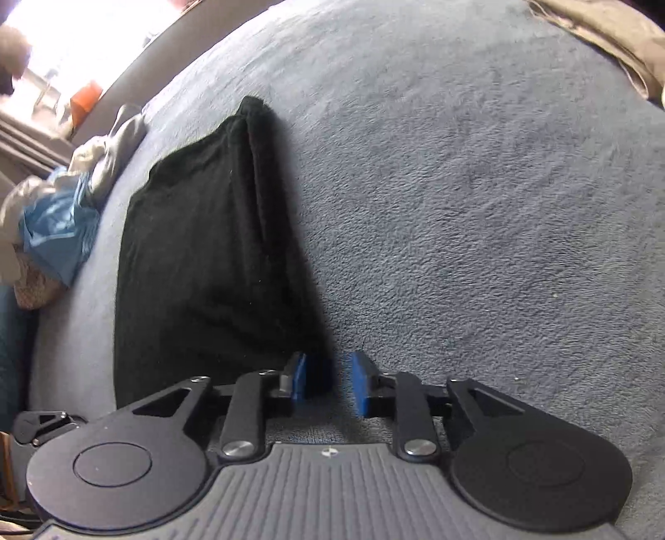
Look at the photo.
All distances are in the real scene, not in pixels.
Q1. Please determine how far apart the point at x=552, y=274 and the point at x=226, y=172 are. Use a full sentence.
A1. The straight-line distance between the point at x=552, y=274 and the point at x=226, y=172 is 24.5 centimetres.

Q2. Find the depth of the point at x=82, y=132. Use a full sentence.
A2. The point at x=82, y=132 lies at roughly 108.9 centimetres from the camera.

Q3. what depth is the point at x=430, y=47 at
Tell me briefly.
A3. The depth of the point at x=430, y=47 is 21.2 centimetres.

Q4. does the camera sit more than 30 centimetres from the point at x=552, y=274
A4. no

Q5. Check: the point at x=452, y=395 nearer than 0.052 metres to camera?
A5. no

